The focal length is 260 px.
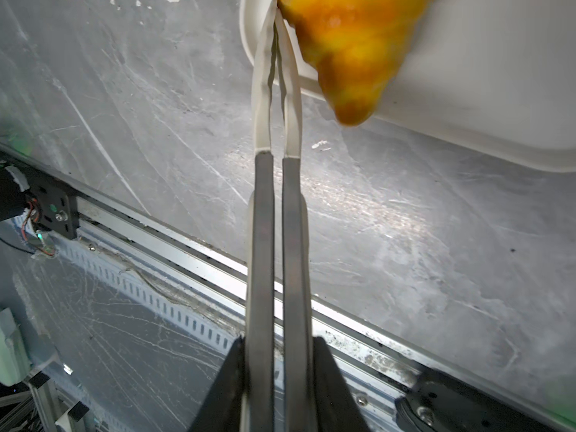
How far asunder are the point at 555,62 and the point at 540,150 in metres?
0.04

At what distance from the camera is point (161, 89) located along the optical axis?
0.698 feet

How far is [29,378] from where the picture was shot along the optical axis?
57.2 cm

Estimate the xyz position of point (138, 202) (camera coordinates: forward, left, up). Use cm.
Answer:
(27.5, 16.3, 1.5)

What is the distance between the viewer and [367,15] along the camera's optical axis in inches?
3.91

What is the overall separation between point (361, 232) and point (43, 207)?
395 mm

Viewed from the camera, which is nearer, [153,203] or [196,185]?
[196,185]

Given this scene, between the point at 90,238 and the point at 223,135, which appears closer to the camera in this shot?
the point at 223,135

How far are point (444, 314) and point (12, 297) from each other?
0.70 meters

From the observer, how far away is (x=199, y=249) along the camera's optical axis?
268 millimetres

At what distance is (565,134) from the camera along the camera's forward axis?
0.460 feet

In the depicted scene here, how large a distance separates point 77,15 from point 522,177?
36.0 cm

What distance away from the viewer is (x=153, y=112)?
0.23m

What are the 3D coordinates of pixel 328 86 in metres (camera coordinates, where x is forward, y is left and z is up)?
(0.117, -0.018, 0.056)

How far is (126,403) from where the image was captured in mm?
464

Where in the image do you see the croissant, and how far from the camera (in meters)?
[351, 41], 0.104 meters

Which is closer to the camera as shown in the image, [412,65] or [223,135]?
[412,65]

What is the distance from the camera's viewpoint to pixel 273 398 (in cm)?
7.3
